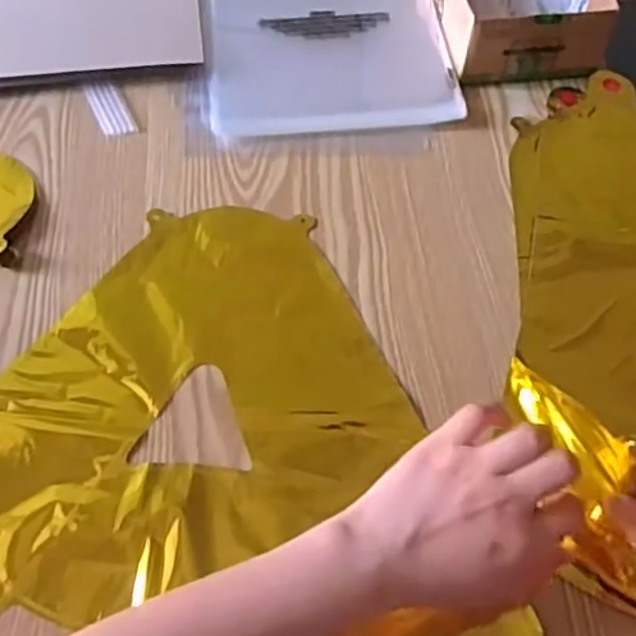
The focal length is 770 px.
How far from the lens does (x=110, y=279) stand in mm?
546

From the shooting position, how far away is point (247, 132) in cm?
61.7

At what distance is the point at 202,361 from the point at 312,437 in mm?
89

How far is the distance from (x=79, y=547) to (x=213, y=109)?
34.8 centimetres

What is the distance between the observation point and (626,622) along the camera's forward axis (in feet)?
1.46

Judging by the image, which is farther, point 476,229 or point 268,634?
point 476,229

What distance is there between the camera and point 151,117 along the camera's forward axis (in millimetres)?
620

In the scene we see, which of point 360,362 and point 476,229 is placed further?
point 476,229

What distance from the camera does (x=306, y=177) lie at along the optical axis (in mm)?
592

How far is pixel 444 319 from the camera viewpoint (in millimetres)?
535

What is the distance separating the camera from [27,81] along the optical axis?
63.3 cm

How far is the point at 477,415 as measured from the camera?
411 millimetres

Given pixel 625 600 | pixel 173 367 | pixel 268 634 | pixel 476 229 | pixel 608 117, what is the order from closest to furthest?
pixel 268 634
pixel 625 600
pixel 173 367
pixel 476 229
pixel 608 117

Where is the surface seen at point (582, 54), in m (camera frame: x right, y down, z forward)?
(0.223, -0.222, 0.622)

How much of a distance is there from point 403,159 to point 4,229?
0.31 meters

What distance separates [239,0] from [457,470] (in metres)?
0.47

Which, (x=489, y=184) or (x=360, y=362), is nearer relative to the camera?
(x=360, y=362)

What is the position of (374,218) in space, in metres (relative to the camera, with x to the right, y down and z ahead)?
(0.043, -0.076, 0.573)

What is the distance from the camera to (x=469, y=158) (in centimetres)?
60.1

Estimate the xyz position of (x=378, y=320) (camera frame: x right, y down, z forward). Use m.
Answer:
(0.042, 0.000, 0.531)

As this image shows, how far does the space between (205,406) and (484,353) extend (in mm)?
187

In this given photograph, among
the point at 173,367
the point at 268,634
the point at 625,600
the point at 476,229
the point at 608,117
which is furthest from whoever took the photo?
the point at 608,117

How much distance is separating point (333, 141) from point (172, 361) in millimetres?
226
